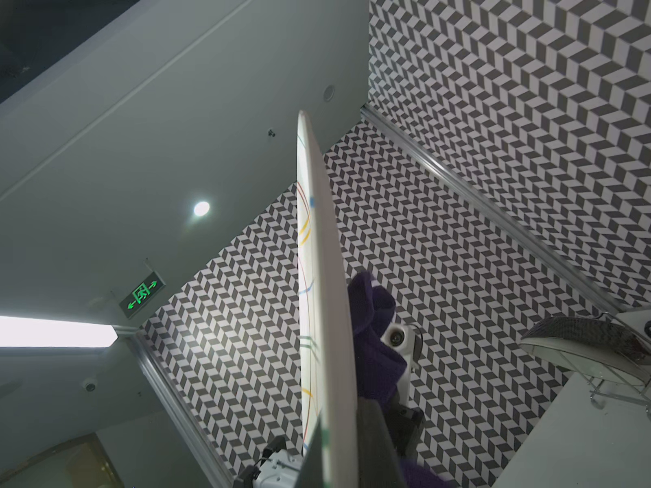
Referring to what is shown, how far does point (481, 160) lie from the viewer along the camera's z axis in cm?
72.5

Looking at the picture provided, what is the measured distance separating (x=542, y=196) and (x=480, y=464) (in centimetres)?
61.0

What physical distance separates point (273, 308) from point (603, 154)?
2.584 feet

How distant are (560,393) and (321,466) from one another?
2.644ft

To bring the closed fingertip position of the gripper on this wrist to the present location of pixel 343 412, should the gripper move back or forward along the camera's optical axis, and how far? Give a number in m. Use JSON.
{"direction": "back", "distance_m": 0.028}

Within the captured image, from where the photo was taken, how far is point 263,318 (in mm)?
789

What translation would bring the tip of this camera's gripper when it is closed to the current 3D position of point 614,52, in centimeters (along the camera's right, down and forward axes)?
(41.5, -31.2, 30.6)

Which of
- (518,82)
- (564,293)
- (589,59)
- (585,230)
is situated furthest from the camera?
(564,293)

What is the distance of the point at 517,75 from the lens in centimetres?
52.1

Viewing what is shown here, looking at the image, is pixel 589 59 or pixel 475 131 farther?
pixel 475 131

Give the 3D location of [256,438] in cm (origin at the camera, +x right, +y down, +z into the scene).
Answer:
(-18.0, 47.2, 69.3)

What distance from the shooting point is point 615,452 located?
437 mm

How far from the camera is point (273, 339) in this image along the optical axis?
76.7 centimetres

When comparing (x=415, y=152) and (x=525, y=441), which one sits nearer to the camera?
(x=525, y=441)

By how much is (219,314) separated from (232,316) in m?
0.042

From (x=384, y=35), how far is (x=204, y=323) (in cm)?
87.8

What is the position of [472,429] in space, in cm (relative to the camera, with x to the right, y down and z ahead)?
(35.8, 42.4, 65.5)

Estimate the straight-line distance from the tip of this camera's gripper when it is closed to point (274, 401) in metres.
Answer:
0.722

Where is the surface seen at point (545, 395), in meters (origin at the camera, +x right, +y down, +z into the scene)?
(0.540, 0.350, 0.661)

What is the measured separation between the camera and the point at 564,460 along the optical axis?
0.496 metres

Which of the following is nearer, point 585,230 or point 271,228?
point 585,230

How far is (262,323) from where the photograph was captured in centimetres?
78.4

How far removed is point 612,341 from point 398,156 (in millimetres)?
667

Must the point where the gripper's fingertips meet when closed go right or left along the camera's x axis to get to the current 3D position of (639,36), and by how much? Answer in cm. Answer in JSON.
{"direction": "right", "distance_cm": 41.8}

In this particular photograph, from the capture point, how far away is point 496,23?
0.491 metres

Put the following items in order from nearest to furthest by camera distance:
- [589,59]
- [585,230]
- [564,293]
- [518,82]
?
[589,59], [518,82], [585,230], [564,293]

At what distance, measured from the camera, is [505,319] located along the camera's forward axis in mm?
728
